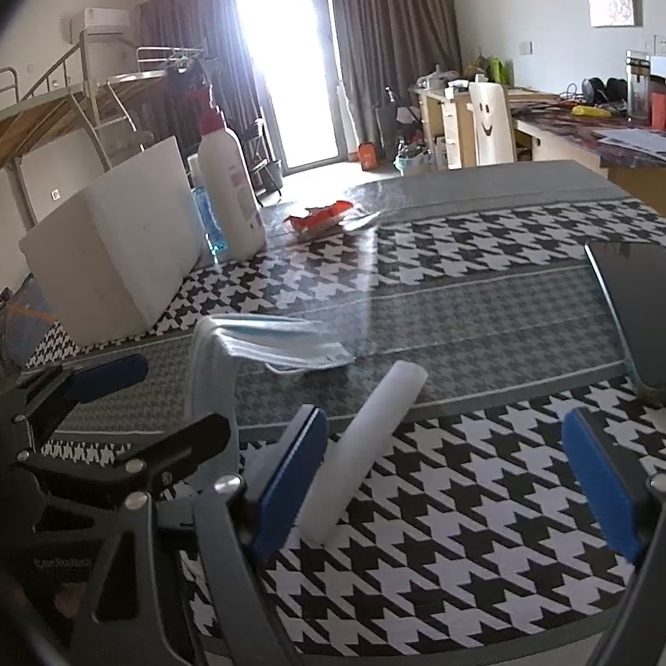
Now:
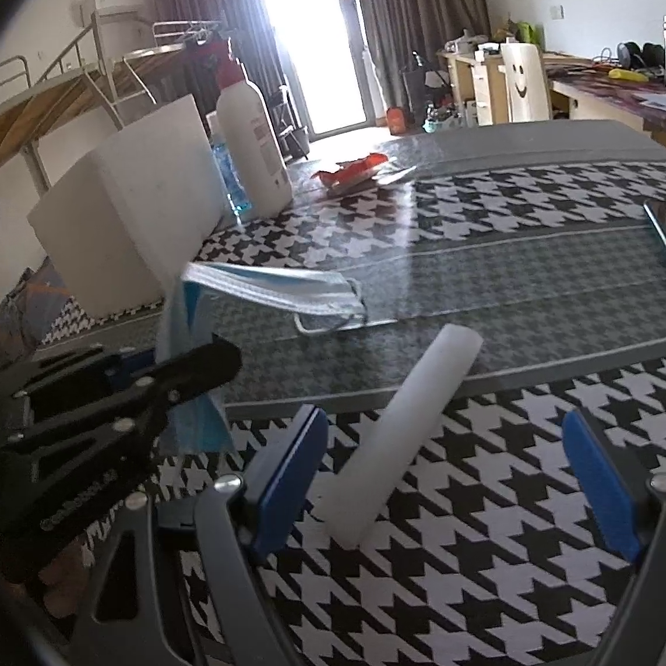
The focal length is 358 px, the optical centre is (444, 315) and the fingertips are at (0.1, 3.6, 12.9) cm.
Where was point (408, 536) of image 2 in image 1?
[364, 536]
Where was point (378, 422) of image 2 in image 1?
[339, 442]
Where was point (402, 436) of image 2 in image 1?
[358, 454]
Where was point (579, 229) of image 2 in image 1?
[523, 271]
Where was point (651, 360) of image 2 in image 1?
[579, 387]
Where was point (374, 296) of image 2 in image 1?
[338, 336]
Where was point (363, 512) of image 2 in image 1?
[327, 517]
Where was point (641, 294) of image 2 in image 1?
[575, 329]
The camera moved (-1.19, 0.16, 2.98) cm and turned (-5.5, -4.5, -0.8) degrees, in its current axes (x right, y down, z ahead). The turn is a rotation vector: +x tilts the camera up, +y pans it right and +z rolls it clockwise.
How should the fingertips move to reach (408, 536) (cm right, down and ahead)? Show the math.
Same point in image 1: (364, 536)
Lens distortion: too large to triangulate
Depth ≈ 11.4 cm
Right of the camera ≈ -1.3 cm
Down from the camera ≈ 8.2 cm
From the fingertips = (right, down, depth) − fingertips = (-1.3, 8.2, 11.4) − (0.1, 3.6, 12.9) = (-1.4, 4.6, -1.5) cm
Between the fingers? no
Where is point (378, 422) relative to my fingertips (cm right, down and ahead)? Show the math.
Same point in image 1: (339, 442)
Lens distortion: too large to triangulate
Depth ≈ 14.3 cm
Right of the camera = (x − centre x) × depth / focal length = (378 − 444) × 14.3 / 358 = -2.6 cm
Down from the camera = (y − centre y) × depth / focal length = (422 − 315) × 14.3 / 358 = 4.3 cm
From the fingertips = (right, down, depth) − fingertips = (-2.6, 4.3, 14.3) − (0.1, 3.6, 12.9) = (-2.7, 0.7, 1.4) cm
Between the fingers? maybe
